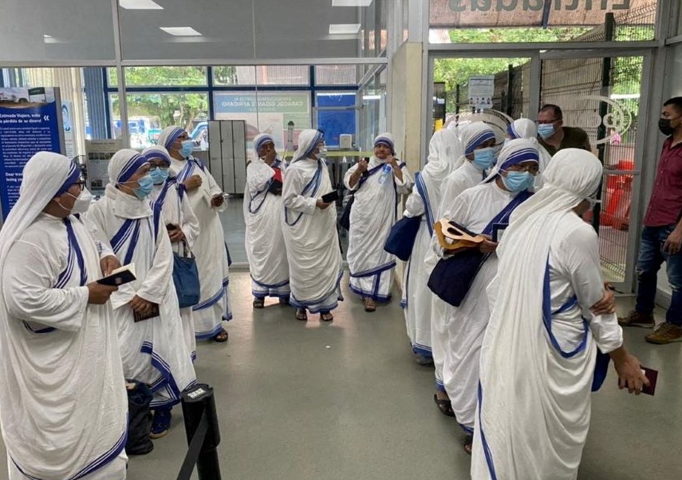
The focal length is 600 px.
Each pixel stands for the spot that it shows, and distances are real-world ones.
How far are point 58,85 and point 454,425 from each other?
5.88 meters

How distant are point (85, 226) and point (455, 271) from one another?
5.55 ft

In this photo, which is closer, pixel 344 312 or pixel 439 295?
pixel 439 295

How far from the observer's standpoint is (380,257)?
5.58m

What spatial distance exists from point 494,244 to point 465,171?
814 millimetres

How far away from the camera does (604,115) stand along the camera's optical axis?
568cm

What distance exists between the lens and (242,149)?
7392 mm

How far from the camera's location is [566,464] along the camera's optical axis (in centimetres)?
205

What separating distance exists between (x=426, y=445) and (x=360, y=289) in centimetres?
268

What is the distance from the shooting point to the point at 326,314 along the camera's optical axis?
5.33m

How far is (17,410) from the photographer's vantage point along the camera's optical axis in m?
2.35

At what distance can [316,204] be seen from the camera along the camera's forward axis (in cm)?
516

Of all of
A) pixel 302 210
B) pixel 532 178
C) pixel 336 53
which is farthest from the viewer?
pixel 336 53

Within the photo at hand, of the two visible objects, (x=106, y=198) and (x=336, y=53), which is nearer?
(x=106, y=198)

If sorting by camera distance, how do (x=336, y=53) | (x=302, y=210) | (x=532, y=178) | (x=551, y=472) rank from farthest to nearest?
(x=336, y=53), (x=302, y=210), (x=532, y=178), (x=551, y=472)

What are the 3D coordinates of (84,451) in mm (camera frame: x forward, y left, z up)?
(2419, 1037, -853)

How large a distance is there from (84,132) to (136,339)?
15.4 feet

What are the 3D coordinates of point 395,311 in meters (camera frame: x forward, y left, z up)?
(5.54, -0.50, -0.65)

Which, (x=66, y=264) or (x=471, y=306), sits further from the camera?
(x=471, y=306)

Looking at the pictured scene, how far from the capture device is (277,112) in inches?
280

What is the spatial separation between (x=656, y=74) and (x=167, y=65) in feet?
16.4

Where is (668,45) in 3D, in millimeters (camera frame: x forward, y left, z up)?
(5467, -2952, 1744)

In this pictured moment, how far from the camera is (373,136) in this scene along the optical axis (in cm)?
721
